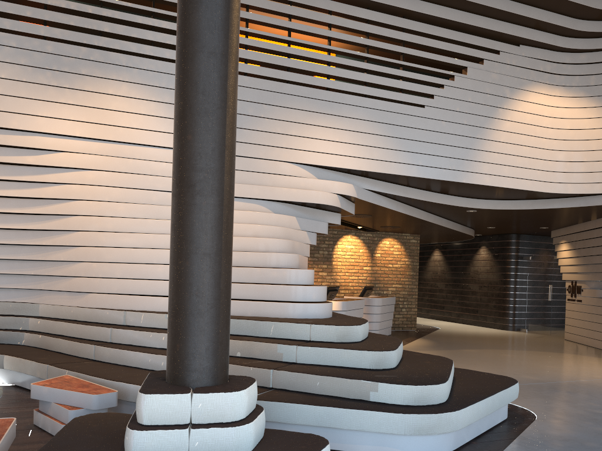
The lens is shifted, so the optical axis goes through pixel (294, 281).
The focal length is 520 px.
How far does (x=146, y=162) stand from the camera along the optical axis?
6.27 m

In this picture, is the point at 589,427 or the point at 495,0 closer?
the point at 589,427

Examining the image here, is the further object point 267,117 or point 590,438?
point 267,117

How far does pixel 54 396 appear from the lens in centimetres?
429

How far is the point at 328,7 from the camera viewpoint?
715 centimetres

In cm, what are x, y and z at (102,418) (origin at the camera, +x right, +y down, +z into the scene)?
(-131, 93, 352)

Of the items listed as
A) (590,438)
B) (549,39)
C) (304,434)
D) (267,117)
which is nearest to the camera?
(304,434)

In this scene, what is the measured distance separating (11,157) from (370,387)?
4724 mm

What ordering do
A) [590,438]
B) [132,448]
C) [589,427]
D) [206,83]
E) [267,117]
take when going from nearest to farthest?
[132,448] → [206,83] → [590,438] → [589,427] → [267,117]

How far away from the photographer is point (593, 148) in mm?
8612

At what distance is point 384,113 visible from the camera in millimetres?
7470

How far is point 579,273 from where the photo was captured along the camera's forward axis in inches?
468

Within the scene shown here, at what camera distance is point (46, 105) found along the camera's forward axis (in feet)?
19.2

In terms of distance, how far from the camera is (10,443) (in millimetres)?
3225

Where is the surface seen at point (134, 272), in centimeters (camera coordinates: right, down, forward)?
(-185, -11, 596)

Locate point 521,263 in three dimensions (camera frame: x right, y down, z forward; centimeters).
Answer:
(630, -49, 1439)

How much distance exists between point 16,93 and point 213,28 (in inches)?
152

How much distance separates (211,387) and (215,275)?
2.12 feet

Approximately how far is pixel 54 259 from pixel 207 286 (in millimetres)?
3968

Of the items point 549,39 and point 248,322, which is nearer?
point 248,322

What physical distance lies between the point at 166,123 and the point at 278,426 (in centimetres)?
406

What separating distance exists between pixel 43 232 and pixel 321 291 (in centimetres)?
339

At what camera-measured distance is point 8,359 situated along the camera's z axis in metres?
5.76
